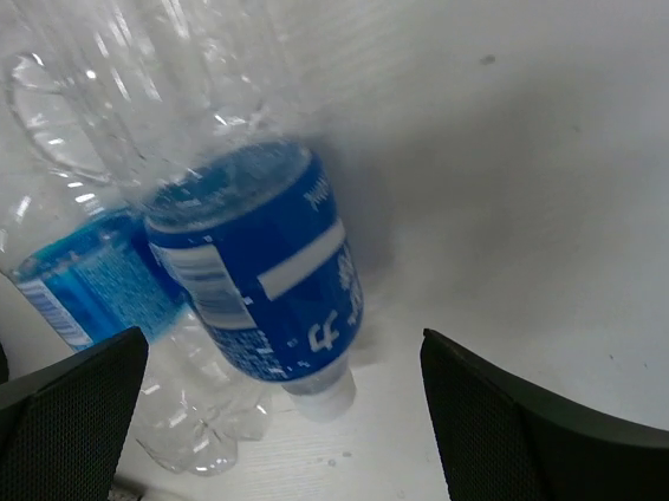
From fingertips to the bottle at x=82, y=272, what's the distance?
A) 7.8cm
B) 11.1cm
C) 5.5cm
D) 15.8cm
A) 7.8cm
